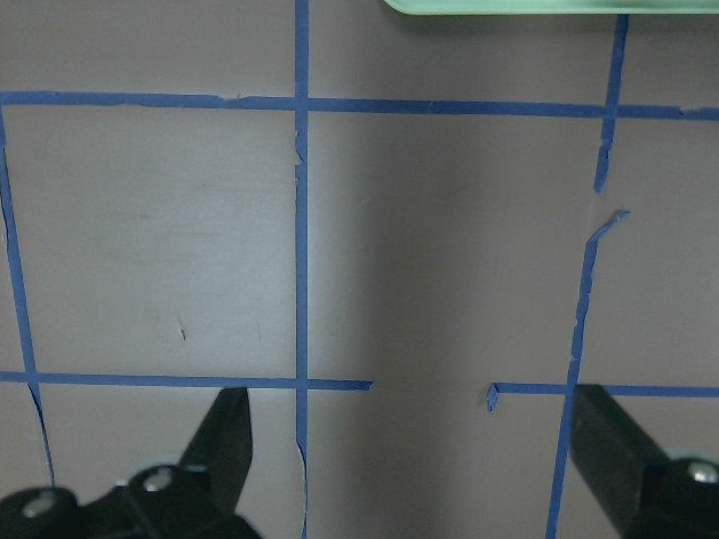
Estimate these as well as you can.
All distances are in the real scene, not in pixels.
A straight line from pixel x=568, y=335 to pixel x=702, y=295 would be 12 cm long.
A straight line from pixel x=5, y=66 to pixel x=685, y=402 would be 63 cm long.
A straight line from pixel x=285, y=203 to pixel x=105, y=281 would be 17 cm long.
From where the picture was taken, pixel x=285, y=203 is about 43 cm away.
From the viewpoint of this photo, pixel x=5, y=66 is 41 cm away.
